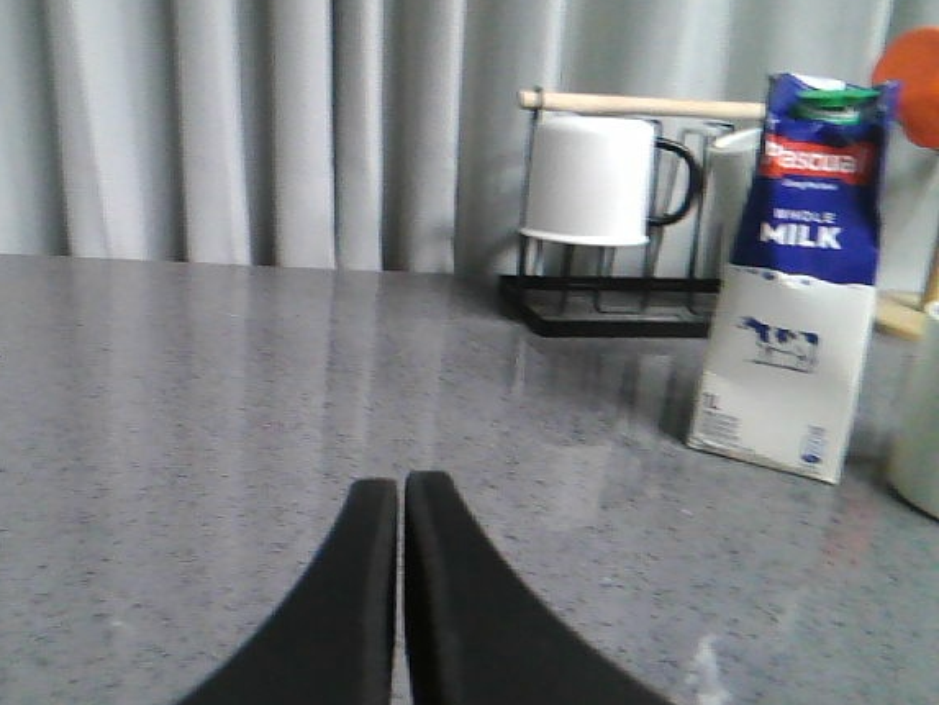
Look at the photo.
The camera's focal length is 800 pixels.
### Give the true size of the milk carton at (795, 305) along its longest axis. In inches, please. Use a full sentence.
In the real world, the longest dimension of the milk carton at (795, 305) is about 8 inches.

